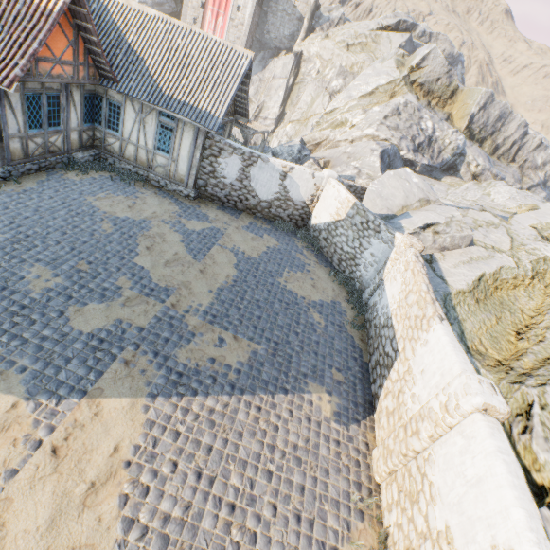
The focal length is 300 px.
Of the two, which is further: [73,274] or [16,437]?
[73,274]

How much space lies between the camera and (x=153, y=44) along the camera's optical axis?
12493mm

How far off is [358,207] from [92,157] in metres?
12.2

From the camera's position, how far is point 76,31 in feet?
33.6

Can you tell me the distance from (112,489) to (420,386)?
246 inches

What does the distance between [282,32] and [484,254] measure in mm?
42144

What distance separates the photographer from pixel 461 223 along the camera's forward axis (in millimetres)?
12662

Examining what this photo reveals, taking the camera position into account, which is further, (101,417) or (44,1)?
(44,1)

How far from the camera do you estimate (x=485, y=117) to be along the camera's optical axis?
88.4 ft

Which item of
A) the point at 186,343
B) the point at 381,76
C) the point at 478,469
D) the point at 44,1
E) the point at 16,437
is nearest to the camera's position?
the point at 478,469

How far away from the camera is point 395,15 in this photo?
40.5 m

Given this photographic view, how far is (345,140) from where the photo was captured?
21909 mm

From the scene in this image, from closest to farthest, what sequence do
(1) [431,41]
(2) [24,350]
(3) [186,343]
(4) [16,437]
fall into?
(4) [16,437] → (2) [24,350] → (3) [186,343] → (1) [431,41]

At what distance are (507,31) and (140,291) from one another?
361ft

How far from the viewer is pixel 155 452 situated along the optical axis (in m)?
5.68

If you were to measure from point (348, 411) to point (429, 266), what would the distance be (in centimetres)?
647

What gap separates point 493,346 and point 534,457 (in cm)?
395

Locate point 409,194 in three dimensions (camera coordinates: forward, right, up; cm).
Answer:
(1510, 667, 402)

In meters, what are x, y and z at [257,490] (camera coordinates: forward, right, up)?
(5.81, -0.35, -4.07)

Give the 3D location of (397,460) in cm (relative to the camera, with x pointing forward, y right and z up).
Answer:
(636, 250, -381)

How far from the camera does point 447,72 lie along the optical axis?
2774 cm

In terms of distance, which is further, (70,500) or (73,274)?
(73,274)

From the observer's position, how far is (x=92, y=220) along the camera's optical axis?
412 inches
